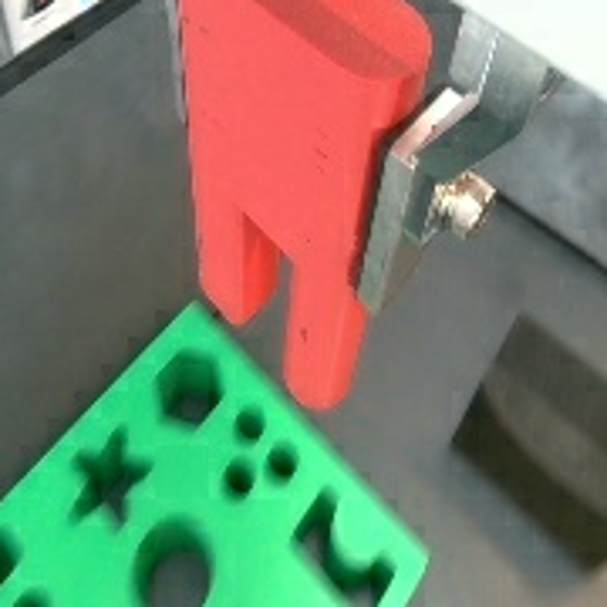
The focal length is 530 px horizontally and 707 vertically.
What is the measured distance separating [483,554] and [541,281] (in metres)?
0.23

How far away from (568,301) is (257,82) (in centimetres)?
48.5

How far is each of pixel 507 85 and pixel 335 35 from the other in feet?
0.12

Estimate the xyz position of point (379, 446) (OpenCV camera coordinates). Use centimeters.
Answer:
(6.1, 8.8, 44.3)

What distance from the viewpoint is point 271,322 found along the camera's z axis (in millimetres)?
489

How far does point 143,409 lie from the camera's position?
1.255 feet

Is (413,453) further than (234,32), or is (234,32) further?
(413,453)

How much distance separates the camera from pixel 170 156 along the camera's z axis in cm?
44.6

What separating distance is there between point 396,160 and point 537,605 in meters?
0.38

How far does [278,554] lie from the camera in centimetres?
34.6

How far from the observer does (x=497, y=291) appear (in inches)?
20.78

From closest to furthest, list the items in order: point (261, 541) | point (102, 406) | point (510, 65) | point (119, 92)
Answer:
point (510, 65), point (261, 541), point (102, 406), point (119, 92)

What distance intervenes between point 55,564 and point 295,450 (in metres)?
0.17

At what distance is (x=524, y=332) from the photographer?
0.47 m

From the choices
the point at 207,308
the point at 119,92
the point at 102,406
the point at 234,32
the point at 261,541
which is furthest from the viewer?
the point at 207,308

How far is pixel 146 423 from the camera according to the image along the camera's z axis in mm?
378

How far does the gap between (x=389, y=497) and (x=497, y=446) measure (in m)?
0.09

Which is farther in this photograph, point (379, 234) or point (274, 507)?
point (274, 507)

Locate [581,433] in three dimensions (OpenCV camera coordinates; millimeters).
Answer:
(228, 80, 457)

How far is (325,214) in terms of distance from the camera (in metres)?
0.13

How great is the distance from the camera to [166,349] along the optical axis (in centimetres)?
40.7

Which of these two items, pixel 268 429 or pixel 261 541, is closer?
pixel 261 541

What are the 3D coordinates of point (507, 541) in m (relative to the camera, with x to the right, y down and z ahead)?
(0.154, 0.135, 0.418)
